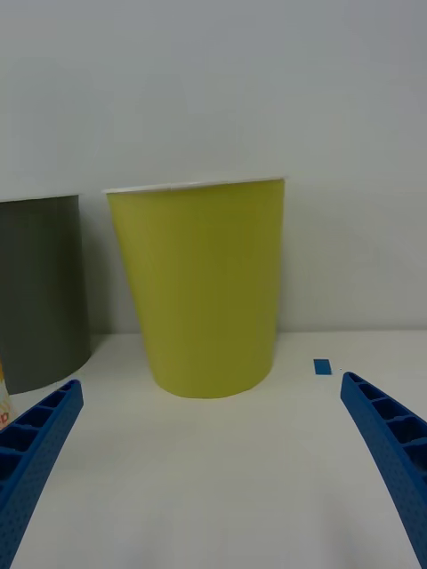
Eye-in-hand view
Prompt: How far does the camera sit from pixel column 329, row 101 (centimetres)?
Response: approx. 44.1 cm

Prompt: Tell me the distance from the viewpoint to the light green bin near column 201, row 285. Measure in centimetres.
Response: approx. 34.7 cm

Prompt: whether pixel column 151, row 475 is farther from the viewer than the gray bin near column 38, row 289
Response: no

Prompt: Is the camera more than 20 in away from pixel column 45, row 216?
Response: no

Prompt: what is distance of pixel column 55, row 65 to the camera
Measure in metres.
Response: approx. 0.466 m

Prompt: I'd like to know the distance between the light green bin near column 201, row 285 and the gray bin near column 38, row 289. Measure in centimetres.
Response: approx. 20.4 cm

